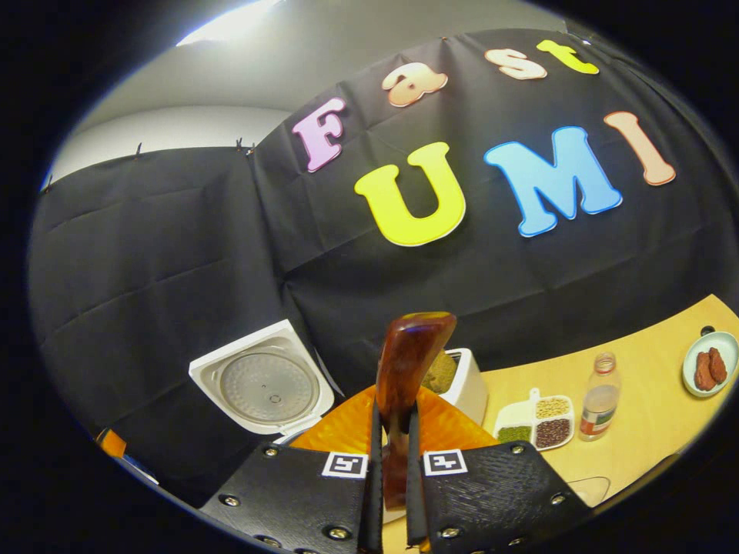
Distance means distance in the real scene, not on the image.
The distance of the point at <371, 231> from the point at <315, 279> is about 13.1 in.
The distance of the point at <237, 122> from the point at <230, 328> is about 83.6 in.
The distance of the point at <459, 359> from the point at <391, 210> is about 21.2 in.
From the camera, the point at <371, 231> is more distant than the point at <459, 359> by 13.8 in.
